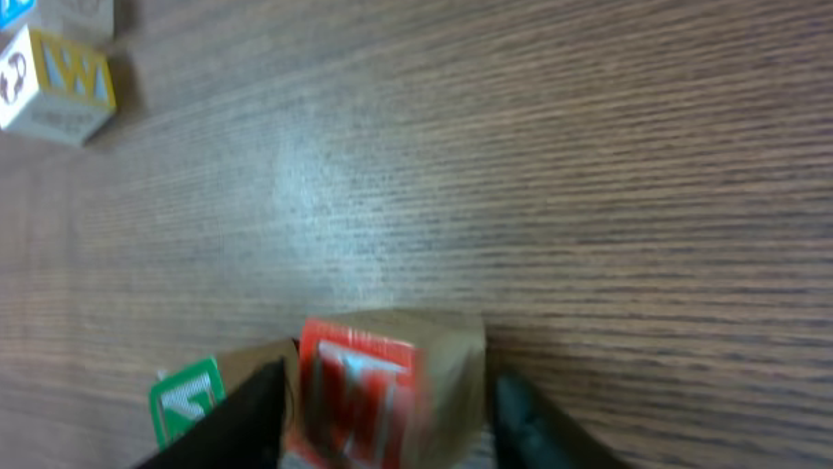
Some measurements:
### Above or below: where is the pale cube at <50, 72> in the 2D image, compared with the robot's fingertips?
Above.

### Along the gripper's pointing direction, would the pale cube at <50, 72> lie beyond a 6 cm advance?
Yes.

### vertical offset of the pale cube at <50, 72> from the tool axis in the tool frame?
5.2 cm up.

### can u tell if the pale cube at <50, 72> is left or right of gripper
Left.

